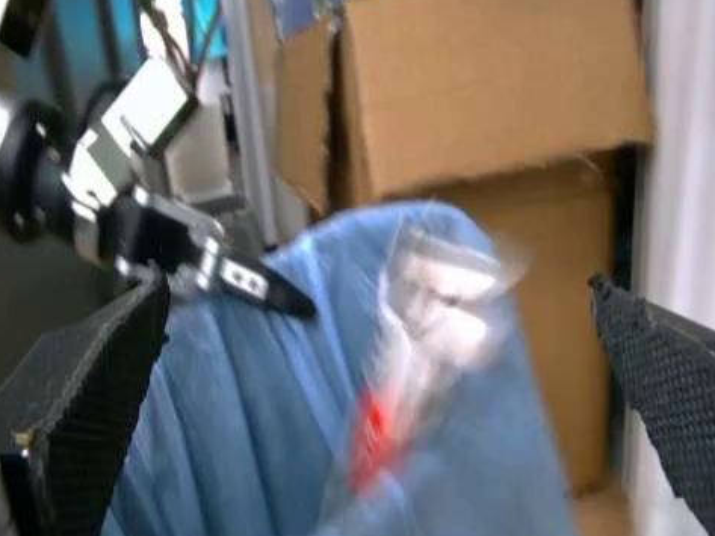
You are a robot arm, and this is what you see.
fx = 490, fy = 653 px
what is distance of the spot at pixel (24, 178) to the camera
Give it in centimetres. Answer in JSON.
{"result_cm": 26.6}
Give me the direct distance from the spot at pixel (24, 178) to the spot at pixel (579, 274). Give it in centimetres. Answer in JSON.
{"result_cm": 62.3}
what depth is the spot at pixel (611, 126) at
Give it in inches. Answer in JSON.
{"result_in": 22.1}
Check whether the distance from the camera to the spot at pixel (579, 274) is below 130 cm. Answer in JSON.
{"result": true}
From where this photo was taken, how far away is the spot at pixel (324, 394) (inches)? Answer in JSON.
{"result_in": 12.4}
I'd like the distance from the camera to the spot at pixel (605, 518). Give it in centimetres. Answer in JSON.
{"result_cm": 68.2}
